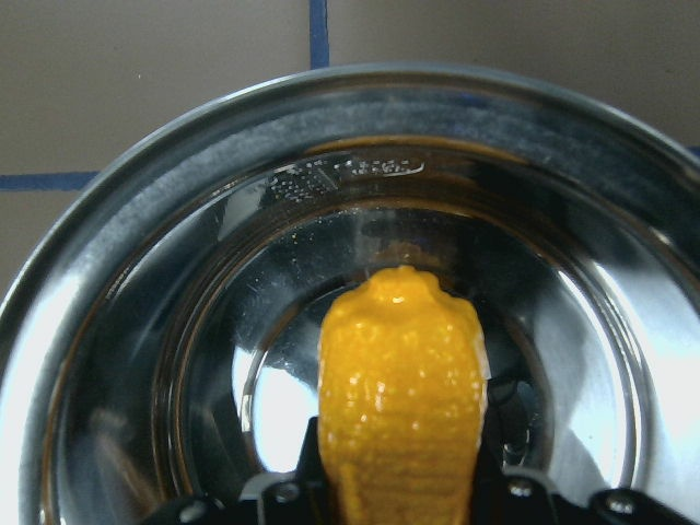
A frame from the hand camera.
Range to pixel (477, 287) in millimetres?
208
I'd like to know the distance between pixel (557, 22) and pixel (477, 287). Report lengths in millimetres.
144
camera to pixel (557, 22) distance pls
Report lengths in millimetres.
249
What depth would a depth sensor at the camera report for pixel (362, 388) in millimetres?
124
